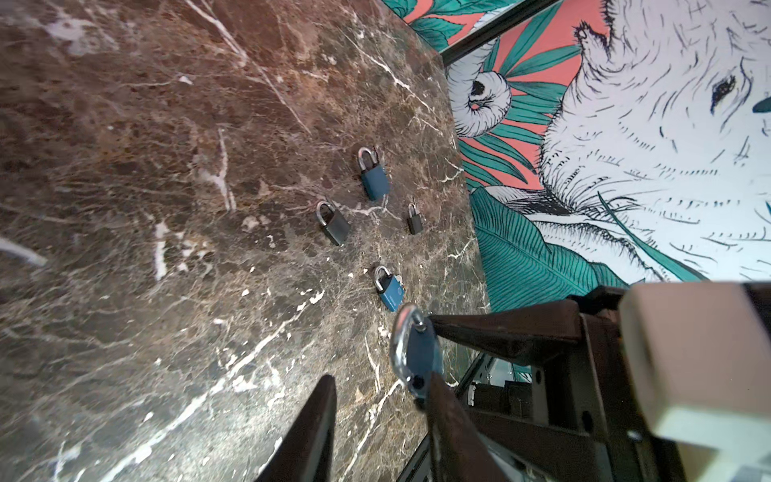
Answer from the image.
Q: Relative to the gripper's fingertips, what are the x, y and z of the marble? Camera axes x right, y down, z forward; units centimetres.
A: -15.6, -14.0, 13.1
